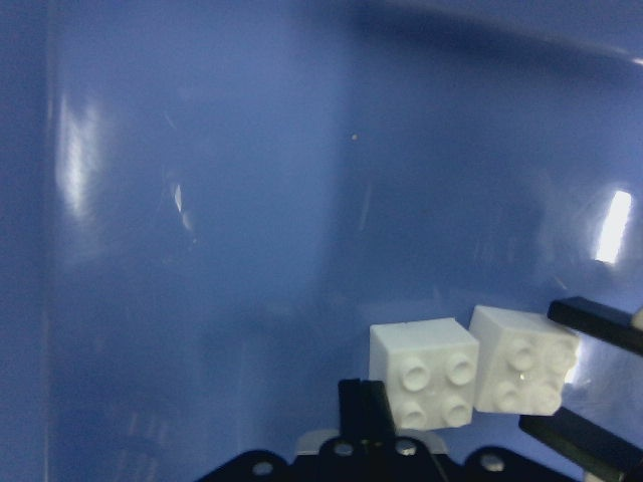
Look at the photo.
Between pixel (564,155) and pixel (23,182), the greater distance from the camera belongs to pixel (564,155).
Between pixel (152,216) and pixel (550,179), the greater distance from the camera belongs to pixel (550,179).
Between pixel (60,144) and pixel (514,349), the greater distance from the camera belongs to pixel (514,349).
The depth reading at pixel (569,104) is 16 cm.
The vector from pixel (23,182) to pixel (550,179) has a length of 16 cm.
